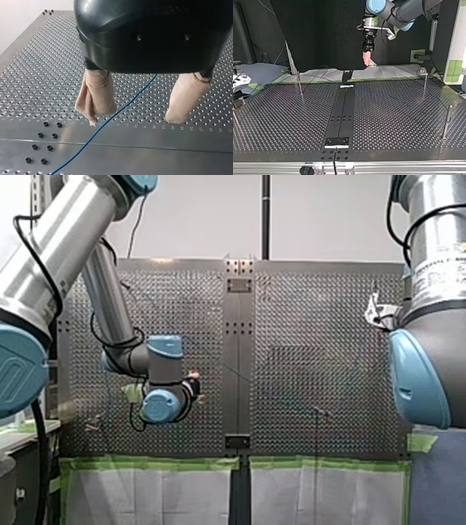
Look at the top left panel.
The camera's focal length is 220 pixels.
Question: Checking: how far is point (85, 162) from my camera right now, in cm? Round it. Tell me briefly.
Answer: The z-distance from the camera to point (85, 162) is 41 cm.

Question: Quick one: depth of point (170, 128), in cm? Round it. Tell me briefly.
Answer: Relative to the camera, point (170, 128) sits at a depth of 47 cm.

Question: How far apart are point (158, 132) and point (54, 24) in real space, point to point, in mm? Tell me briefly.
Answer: Going straight from point (158, 132) to point (54, 24) covers 666 mm.

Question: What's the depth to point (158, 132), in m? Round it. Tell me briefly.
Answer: In this image, the depth of point (158, 132) is roughly 0.46 m.

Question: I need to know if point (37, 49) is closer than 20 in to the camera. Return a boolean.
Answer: false

